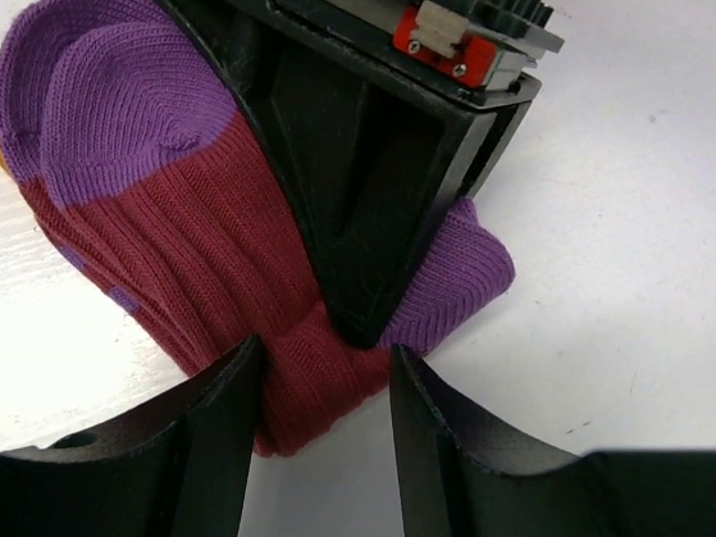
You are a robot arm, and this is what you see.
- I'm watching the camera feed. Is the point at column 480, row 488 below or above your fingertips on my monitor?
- In the image, the point at column 480, row 488 is below the fingertips.
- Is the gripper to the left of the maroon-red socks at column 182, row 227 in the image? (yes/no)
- No
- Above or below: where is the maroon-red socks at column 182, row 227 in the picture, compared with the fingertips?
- In the picture, the maroon-red socks at column 182, row 227 is above the fingertips.
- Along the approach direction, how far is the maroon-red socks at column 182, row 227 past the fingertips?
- About 2.6 cm along the axis.
